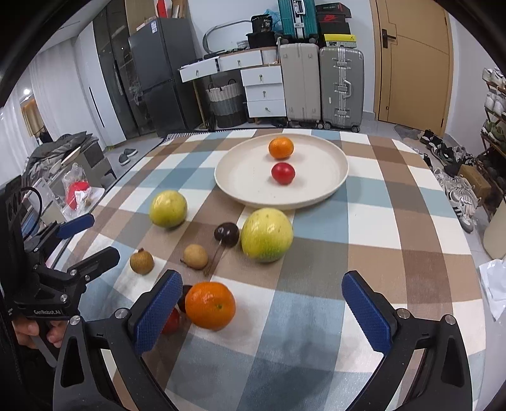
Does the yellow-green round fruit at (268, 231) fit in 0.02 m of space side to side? No.
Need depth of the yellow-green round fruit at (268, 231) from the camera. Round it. 0.16 m.
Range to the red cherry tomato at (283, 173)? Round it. 0.25 m.
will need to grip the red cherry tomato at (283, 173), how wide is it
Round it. 0.03 m.
